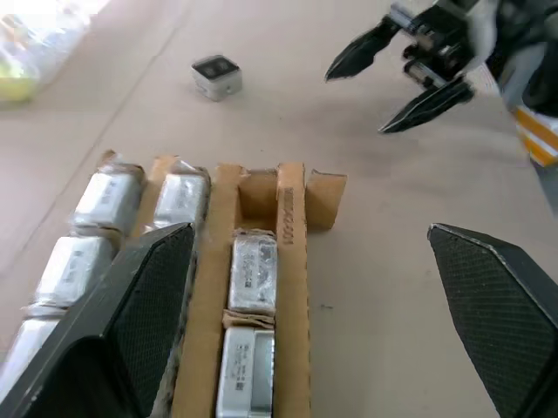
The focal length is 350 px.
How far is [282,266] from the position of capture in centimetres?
19.2

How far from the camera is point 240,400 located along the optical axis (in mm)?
143

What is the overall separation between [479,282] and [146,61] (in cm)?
38.9

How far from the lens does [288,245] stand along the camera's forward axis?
7.96 inches

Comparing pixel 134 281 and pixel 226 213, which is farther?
pixel 226 213

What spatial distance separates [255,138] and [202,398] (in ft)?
0.70

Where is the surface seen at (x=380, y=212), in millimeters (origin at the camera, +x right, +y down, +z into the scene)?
(76, 1, 261)

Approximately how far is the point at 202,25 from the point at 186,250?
1.346ft

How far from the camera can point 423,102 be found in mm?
267

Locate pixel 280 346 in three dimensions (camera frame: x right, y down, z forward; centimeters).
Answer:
(0.0, 6.5, 16.3)

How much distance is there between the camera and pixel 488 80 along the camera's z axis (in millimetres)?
374

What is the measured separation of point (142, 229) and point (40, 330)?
72 mm

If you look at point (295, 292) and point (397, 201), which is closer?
point (295, 292)

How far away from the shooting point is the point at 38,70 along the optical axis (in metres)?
0.30

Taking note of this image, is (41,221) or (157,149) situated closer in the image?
(41,221)

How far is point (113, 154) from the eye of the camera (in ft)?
0.77

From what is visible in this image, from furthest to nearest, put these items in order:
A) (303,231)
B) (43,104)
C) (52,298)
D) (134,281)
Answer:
(43,104) > (303,231) > (52,298) > (134,281)

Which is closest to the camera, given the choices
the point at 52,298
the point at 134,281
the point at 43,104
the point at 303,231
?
the point at 134,281

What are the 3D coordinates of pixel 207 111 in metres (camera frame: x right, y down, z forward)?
(-0.068, -0.095, 0.324)

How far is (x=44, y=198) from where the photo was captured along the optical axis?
0.24 metres

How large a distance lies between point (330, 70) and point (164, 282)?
0.888ft

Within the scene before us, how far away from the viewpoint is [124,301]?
0.06 metres

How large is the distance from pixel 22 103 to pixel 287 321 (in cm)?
31.5
